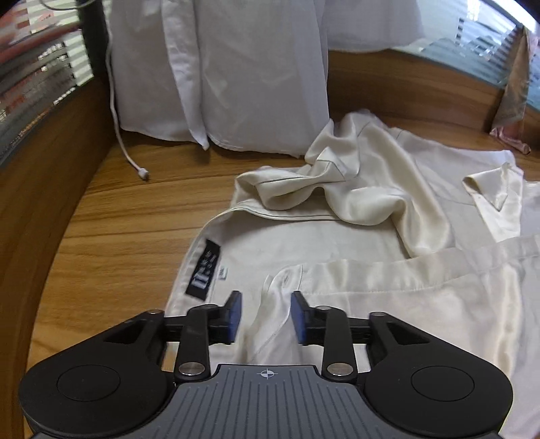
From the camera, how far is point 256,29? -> The depth is 20.9 centimetres.
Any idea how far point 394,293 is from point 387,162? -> Somewhere around 17.4 centimetres.
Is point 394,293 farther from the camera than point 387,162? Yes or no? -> No
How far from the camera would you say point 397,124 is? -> The camera is 39.3 centimetres from point 397,124.
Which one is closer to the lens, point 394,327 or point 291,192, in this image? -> Point 394,327 sits closer.
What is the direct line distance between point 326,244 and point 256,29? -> I'd say 24.5 centimetres.
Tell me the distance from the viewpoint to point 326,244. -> The camera is 22.8 centimetres from point 326,244.
